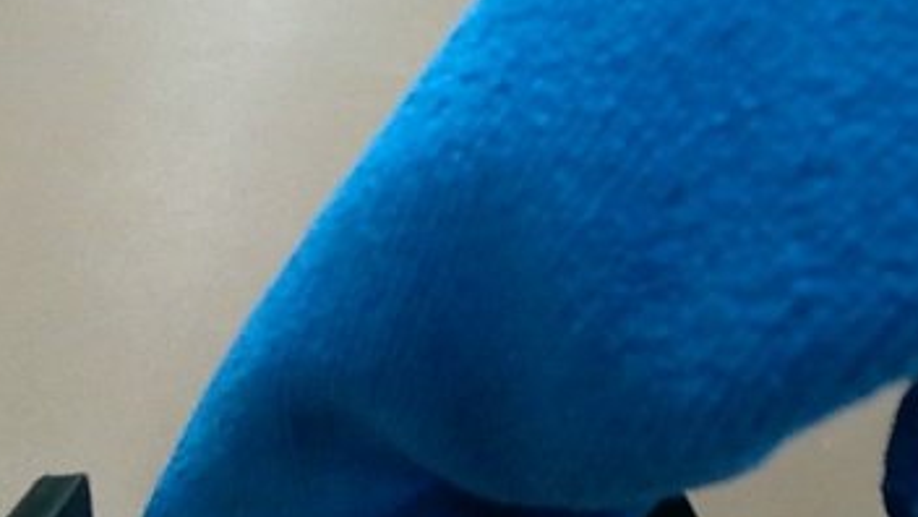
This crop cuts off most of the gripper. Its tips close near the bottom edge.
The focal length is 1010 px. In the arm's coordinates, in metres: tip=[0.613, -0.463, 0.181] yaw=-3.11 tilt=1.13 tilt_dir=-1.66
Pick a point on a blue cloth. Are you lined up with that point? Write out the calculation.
Blue cloth: at (848, 92)
Where the gripper would land if lowered vertically: below the picture
Gap right in the picture ≈ 0.021 m
Gap up in the picture ≈ -0.043 m (measured parallel to the ground, though from here the point appears above the landing spot)
Picture right, in the arm's axes = (cos(yaw), sin(yaw)) = (cos(-3.11), sin(-3.11)) = (-1.000, -0.032)
Picture up, in the arm's axes = (-sin(yaw), cos(yaw)) = (0.032, -1.000)
Move = gap right × picture right + gap up × picture up = 0.021 × (-1.000, -0.032) + (-0.043) × (0.032, -1.000) = (-0.022, 0.042) m
Target = tip + move = (0.613, -0.463) + (-0.022, 0.042) = (0.591, -0.421) m
Length of the move = √((-0.022)² + 0.042²) = 0.047 m
Lined up (within 0.02 m)? 0.047 ≥ 0.02, so no
